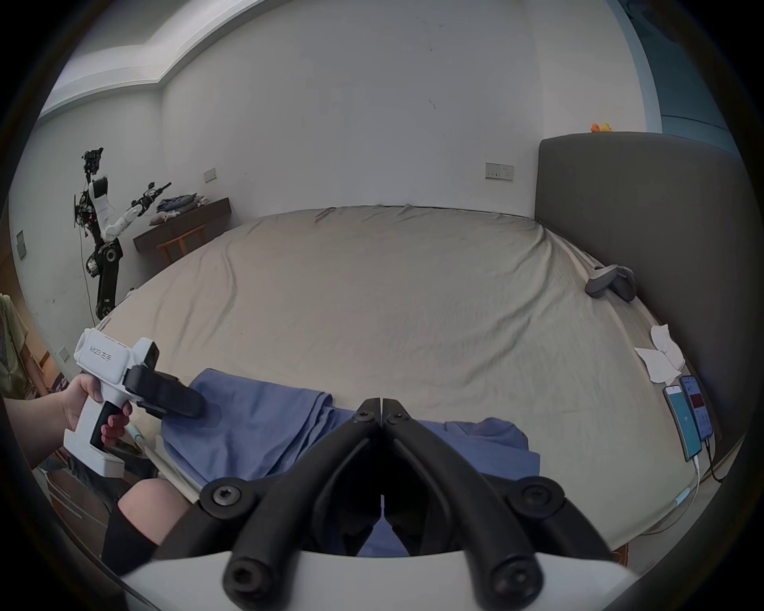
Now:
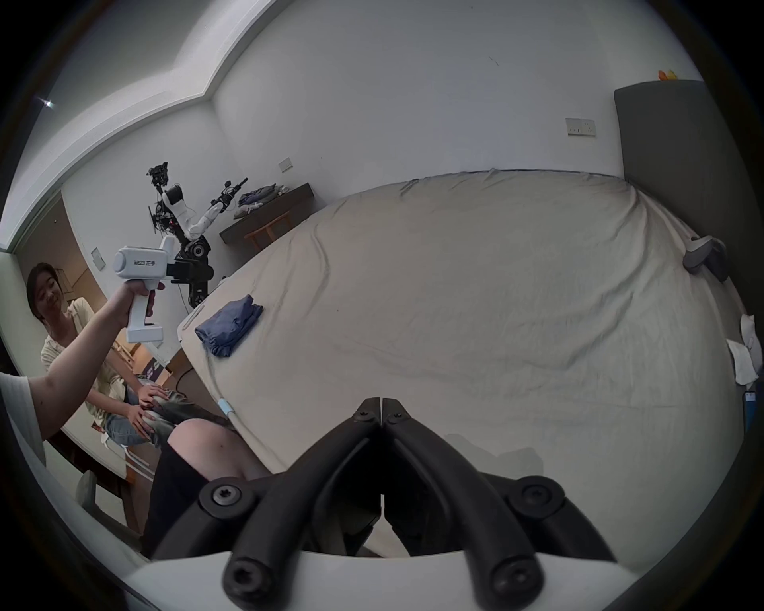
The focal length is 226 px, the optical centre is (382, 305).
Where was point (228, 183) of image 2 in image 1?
[152, 184]
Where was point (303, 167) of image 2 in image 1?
[225, 180]
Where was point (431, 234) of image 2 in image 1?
[339, 262]
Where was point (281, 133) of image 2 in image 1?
[213, 141]
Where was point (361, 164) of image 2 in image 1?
[282, 186]
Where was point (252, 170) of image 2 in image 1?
[177, 175]
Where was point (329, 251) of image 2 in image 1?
[238, 271]
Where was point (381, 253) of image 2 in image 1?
[288, 278]
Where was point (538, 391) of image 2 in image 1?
[437, 408]
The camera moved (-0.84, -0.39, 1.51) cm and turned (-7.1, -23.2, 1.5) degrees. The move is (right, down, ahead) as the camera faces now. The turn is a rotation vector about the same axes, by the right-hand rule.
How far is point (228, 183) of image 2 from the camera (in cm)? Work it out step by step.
Match in image 1: (152, 184)
Lens distortion: too large to triangulate
Estimated depth ≈ 126.0 cm
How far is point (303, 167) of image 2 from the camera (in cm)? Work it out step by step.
Match in image 1: (225, 180)
Lens distortion: too large to triangulate
Estimated depth ≈ 160.6 cm
